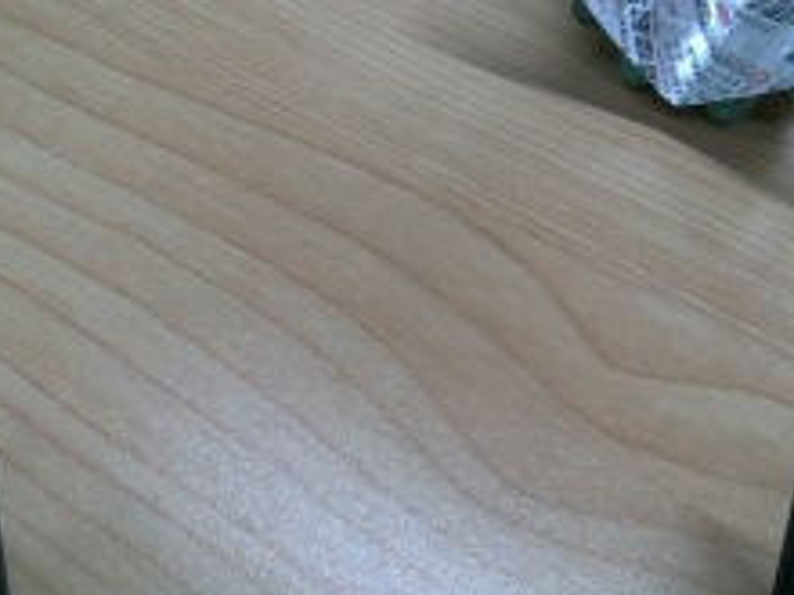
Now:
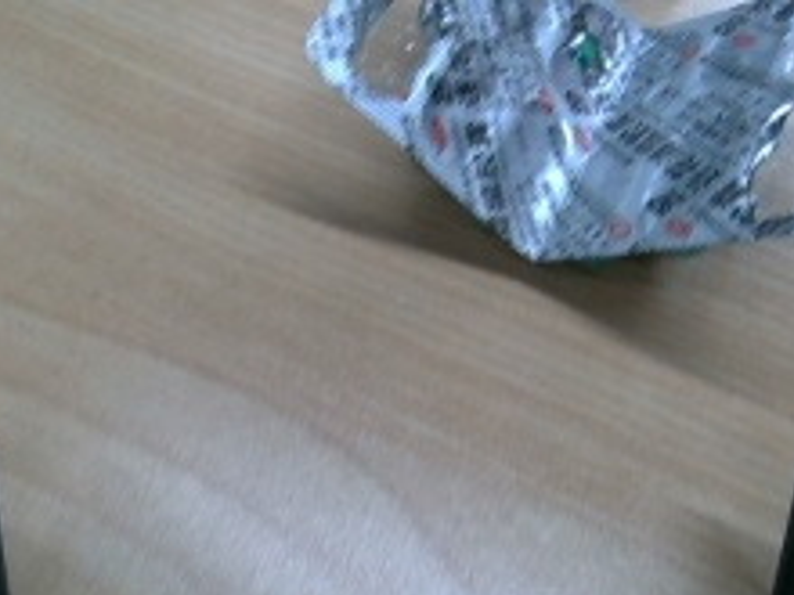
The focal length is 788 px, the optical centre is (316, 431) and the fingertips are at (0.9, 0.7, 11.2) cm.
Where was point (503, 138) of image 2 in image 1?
[656, 3]
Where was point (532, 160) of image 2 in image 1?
[679, 25]
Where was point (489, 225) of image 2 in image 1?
[639, 69]
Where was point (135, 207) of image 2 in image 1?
[319, 44]
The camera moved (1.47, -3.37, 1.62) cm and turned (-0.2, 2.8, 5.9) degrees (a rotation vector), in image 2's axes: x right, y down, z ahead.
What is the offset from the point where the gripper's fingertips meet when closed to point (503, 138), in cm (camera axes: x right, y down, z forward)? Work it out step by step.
In image 1: (656, 3)
Lens distortion: small
With the camera's turn undone = (656, 3) rotated by (0.2, -2.8, -5.9) degrees = (567, -23)
Parallax in y = -23 - 138 = -161 px
Pixels from centre = -23 - 431 = -454 px
Depth = (focal length * move down - pixels from centre * move ahead) / parallax = (788 * (-3.37) - (-454) * 1.62) / (-161) = (-2655.56 - (-735.48)) / (-161) = -1920.08 / (-161) = 11.9 cm
Right of the camera = (x - centre x) * depth / focal length = (503 - 316) * 11.9 / 788 = 2.8 cm
Down from the camera = (y - centre y) * depth / focal length = (138 - 431) * 11.9 / 788 = -4.4 cm
From the fingertips = (right, down, depth) - fingertips = (2.8, -4.4, 11.9) - (0.9, 0.7, 11.2) = (1.9, -5.1, 0.7) cm
Would closing now pinch that exact spot? no
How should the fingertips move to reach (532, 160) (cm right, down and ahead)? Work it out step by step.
In image 1: (679, 25)
Lens distortion: small
With the camera's turn undone = (679, 25) rotated by (0.2, -2.8, -5.9) degrees = (591, -3)
Parallax in y = -3 - 160 = -163 px
Pixels from centre = -3 - 431 = -434 px
Depth = (focal length * move down - pixels from centre * move ahead) / parallax = (788 * (-3.37) - (-434) * 1.62) / (-163) = (-2655.56 - (-703.08)) / (-163) = -1952.48 / (-163) = 12.0 cm
Right of the camera = (x - centre x) * depth / focal length = (532 - 316) * 12.0 / 788 = 3.3 cm
Down from the camera = (y - centre y) * depth / focal length = (160 - 431) * 12.0 / 788 = -4.1 cm
From the fingertips = (right, down, depth) - fingertips = (3.3, -4.1, 12.0) - (0.9, 0.7, 11.2) = (2.4, -4.8, 0.8) cm
Would closing now pinch that exact spot? no
